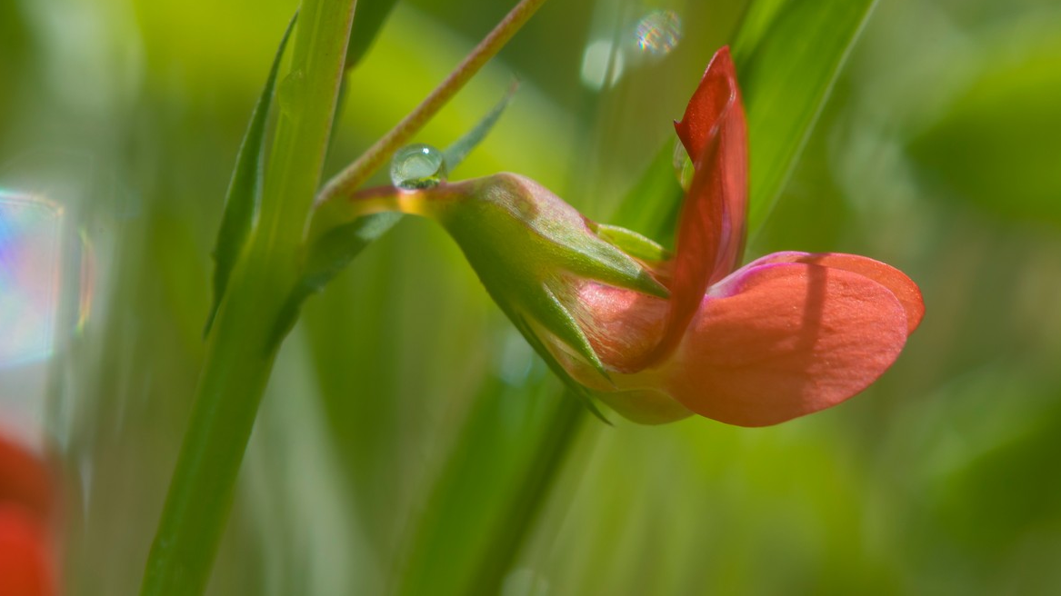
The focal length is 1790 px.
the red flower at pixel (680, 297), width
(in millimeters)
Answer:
10
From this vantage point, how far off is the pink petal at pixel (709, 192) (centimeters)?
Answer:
4.5
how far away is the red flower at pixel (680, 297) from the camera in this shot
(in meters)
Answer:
0.046
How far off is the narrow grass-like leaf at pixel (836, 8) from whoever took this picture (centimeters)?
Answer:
5.2
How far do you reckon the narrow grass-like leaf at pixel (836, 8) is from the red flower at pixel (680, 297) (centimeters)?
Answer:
1.2
